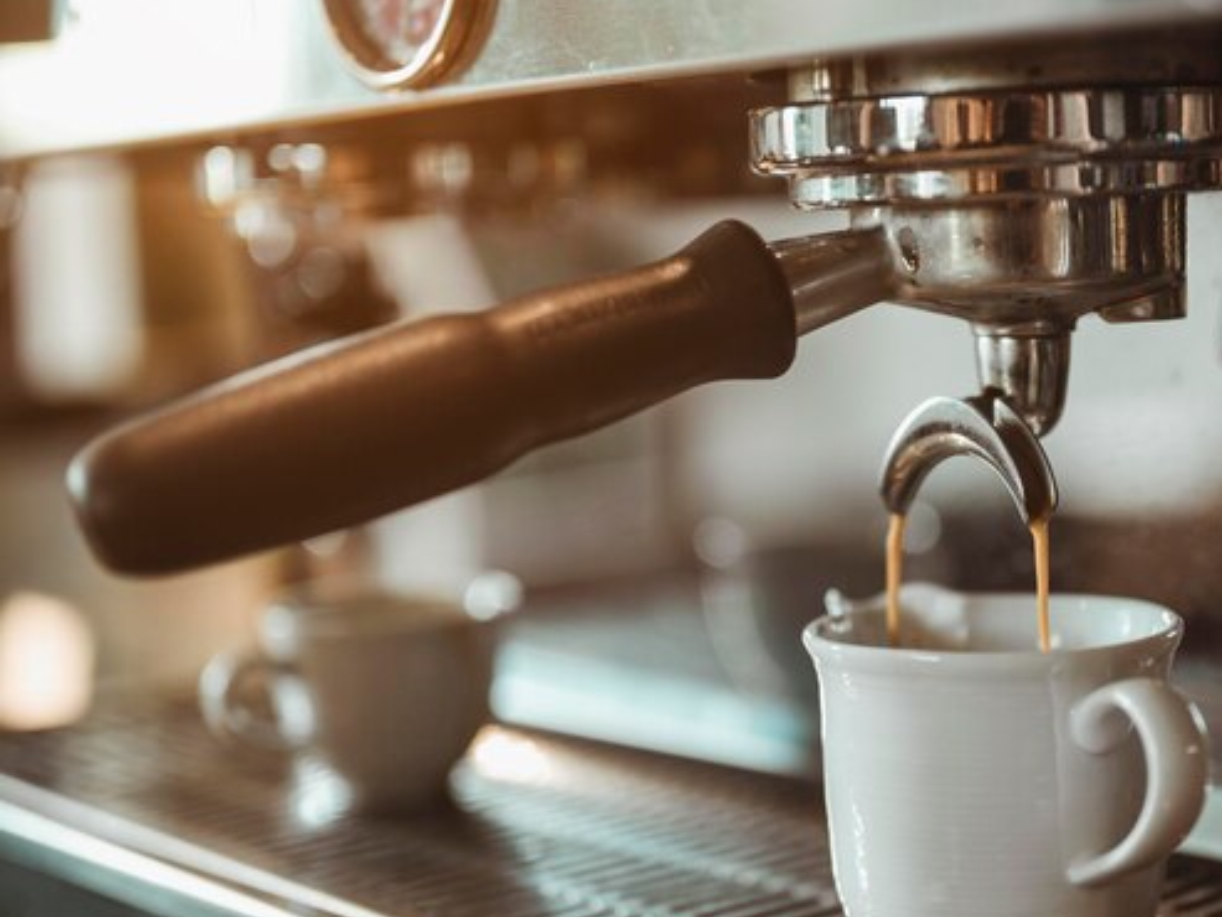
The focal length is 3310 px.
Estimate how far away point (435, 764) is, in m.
0.757
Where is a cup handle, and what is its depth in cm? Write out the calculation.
Location: (1163, 772)
Endpoints: (1141, 868), (1148, 680)
Size in pixels = sqrt((1148 - 1141)^2 + (868 - 680)^2) = 188 px
Physical size ≈ 3.2 cm
Depth = focal length * physical size / size in pixels = 3310 * 3.2 / 188 = 56.3 cm
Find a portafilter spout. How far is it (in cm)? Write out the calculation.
Location: (970, 439)
Endpoints: (891, 444), (1049, 462)
Size in pixels = sqrt((1049 - 891)^2 + (462 - 444)^2) = 159 px
Physical size ≈ 2.8 cm
Depth = focal length * physical size / size in pixels = 3310 * 2.8 / 159 = 58.3 cm
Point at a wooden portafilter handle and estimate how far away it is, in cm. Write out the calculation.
Location: (432, 407)
Endpoints: (83, 519), (863, 244)
Size in pixels = sqrt((863 - 83)^2 + (519 - 244)^2) = 827 px
Physical size ≈ 12.6 cm
Depth = focal length * physical size / size in pixels = 3310 * 12.6 / 827 = 50.4 cm
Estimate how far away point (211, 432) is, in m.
0.492
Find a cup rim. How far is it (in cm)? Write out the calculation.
Location: (992, 658)
Endpoints: (804, 643), (1181, 628)
Size in pixels = sqrt((1181 - 804)^2 + (643 - 628)^2) = 377 px
Physical size ≈ 6.6 cm
Depth = focal length * physical size / size in pixels = 3310 * 6.6 / 377 = 57.9 cm
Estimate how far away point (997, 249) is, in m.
0.544
